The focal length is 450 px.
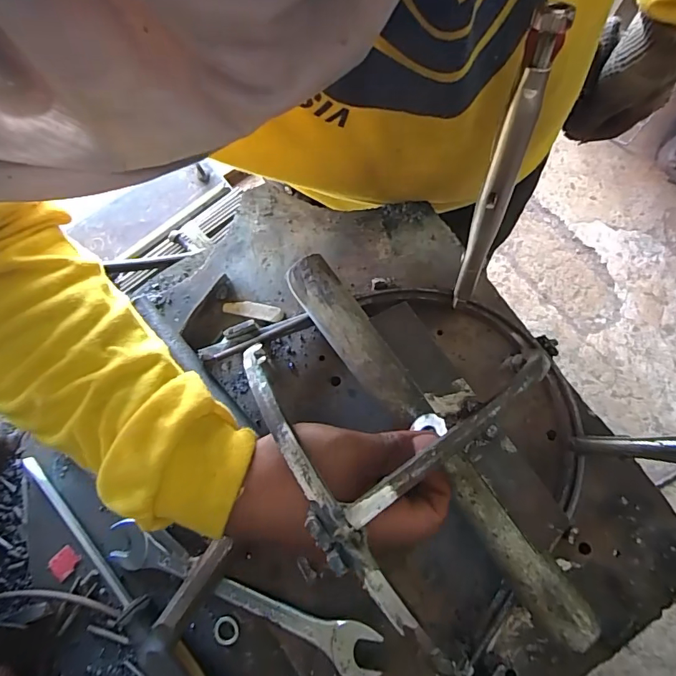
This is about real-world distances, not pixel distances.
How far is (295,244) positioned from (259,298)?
0.05 metres

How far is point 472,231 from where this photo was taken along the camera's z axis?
261mm

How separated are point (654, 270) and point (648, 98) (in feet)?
3.17

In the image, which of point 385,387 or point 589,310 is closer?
point 385,387

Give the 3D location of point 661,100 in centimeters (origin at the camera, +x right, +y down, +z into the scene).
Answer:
(31.9, -23.4, 44.2)

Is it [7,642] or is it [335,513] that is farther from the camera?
[7,642]

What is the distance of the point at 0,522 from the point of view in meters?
0.36

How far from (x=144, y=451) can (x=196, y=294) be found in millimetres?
170

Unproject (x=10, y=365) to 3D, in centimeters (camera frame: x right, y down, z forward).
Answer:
(-15.8, 1.3, 21.7)

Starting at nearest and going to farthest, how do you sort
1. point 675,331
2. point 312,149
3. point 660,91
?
point 312,149
point 660,91
point 675,331

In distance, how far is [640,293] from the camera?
120.9 centimetres

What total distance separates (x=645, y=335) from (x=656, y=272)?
179 millimetres

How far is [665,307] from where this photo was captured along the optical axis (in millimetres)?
1207

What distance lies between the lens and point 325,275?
30.7 centimetres

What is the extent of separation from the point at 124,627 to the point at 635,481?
37.1 cm

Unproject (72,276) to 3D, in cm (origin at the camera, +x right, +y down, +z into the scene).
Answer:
(-14.5, -3.4, 24.5)

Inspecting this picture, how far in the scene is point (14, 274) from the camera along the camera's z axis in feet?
0.73

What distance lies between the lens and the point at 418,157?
28.0 cm

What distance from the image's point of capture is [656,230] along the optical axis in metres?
1.25

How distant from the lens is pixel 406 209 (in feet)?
1.17

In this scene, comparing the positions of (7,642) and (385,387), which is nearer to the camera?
(385,387)

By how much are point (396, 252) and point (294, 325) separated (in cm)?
10.2

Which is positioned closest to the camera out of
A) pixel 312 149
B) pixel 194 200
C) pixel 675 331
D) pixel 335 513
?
pixel 335 513
